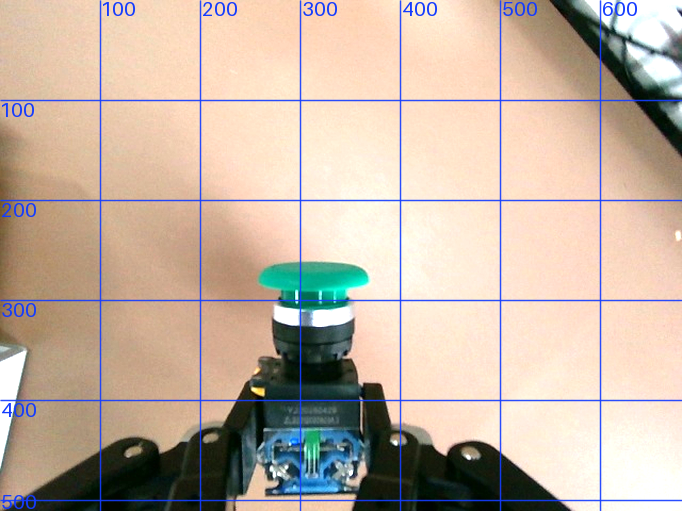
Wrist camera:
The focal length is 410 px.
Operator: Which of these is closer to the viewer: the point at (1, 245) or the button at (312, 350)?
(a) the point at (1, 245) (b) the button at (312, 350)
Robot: (b)
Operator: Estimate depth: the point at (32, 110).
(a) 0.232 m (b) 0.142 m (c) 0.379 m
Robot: (c)
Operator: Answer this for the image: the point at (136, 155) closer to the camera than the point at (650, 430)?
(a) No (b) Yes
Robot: (b)
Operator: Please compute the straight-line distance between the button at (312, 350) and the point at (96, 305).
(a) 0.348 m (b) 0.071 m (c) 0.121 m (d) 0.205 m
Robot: (a)
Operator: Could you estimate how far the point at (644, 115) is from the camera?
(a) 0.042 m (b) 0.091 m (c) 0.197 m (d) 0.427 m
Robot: (d)
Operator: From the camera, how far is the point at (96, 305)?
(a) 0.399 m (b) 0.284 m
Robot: (a)
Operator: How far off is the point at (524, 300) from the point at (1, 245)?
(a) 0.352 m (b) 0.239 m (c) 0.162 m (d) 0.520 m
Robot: (d)
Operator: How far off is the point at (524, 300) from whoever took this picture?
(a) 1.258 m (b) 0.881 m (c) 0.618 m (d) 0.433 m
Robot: (d)
